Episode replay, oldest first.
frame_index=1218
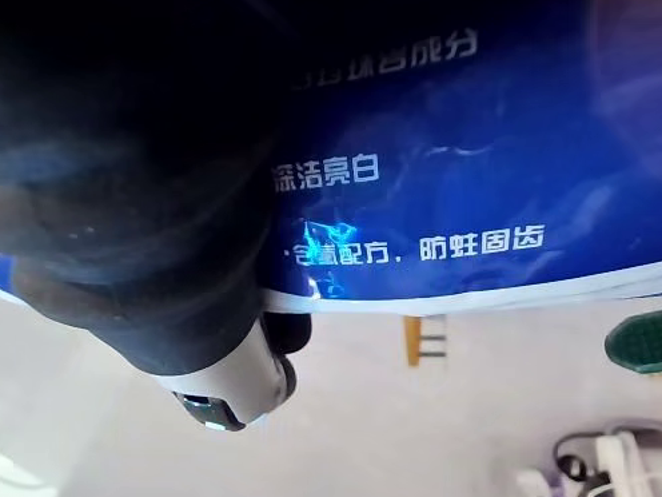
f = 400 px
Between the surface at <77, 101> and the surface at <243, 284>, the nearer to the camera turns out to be the surface at <77, 101>.
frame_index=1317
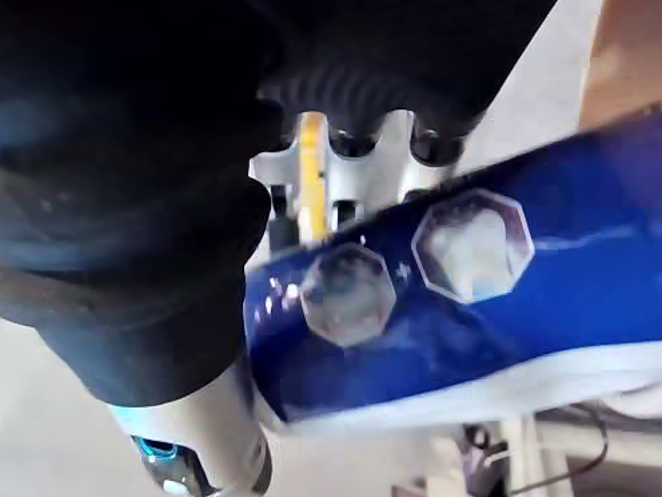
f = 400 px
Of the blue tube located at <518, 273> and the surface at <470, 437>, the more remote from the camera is the surface at <470, 437>.
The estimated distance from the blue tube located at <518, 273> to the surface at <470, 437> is 799 mm.
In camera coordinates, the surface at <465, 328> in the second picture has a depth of 91 mm.
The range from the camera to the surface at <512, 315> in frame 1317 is 87 mm.
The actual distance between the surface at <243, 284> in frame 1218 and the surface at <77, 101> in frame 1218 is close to 45 mm.
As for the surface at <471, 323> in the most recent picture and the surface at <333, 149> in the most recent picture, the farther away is the surface at <333, 149> in the most recent picture.
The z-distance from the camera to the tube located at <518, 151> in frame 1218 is 68 mm.
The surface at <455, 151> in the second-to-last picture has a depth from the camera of 72 mm.
